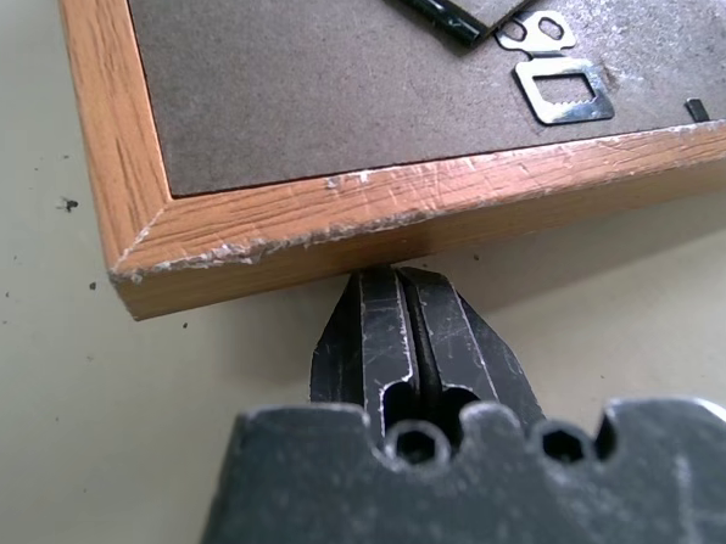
Tell me the distance from the viewpoint to the spot at pixel <132, 5>.
Roughly 3.2in from the viewpoint.

Tell me: the spot at pixel <183, 349> or the spot at pixel <62, 12>, which is nearer the camera?
The spot at pixel <62, 12>.

Taking 7in as the threshold, is the spot at pixel <273, 125> beyond it from the camera? Return a boolean.
false

Estimate depth: the spot at pixel <679, 233>.
Roughly 5.3in from the viewpoint.

